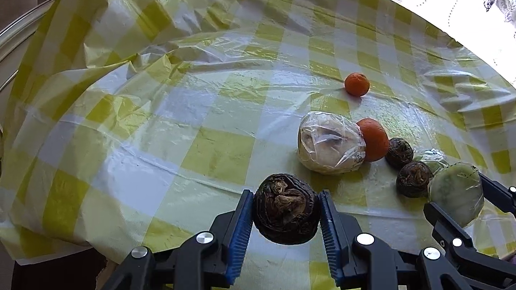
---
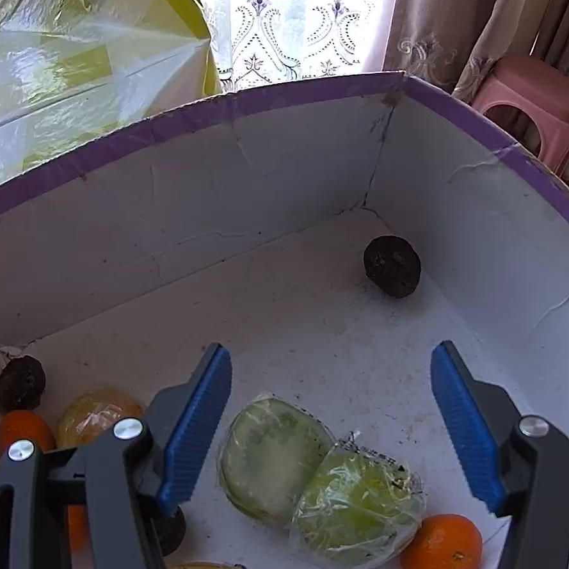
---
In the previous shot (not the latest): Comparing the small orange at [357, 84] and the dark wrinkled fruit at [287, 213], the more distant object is the small orange.
